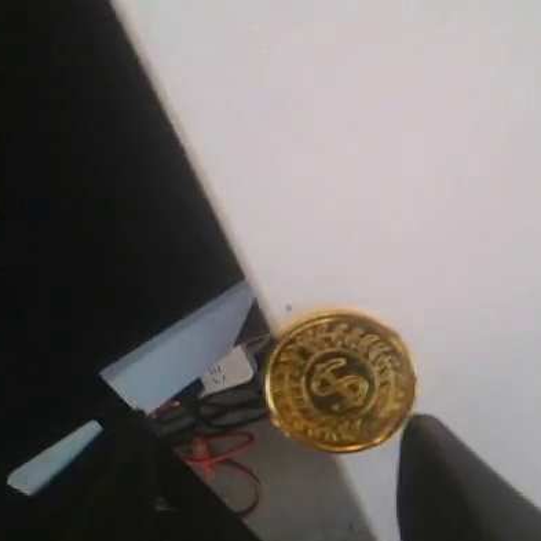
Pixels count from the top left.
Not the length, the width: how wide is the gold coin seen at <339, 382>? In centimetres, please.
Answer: 3.3 centimetres
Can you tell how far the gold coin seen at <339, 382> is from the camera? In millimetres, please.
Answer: 149 millimetres
